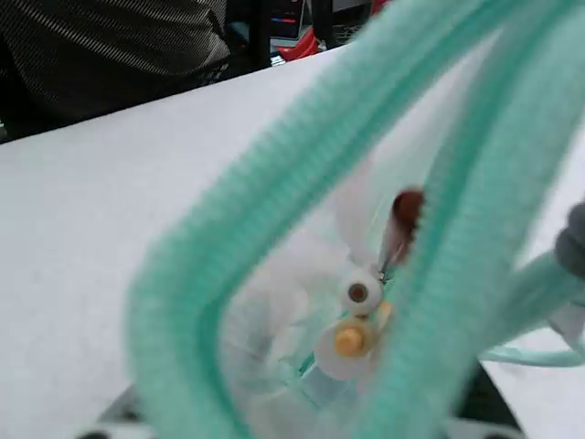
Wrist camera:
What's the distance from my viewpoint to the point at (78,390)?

213 millimeters

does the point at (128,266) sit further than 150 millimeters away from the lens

yep

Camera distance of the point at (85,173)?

313 millimeters

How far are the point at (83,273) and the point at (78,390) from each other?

72 millimeters

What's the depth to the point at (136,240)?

273 millimeters

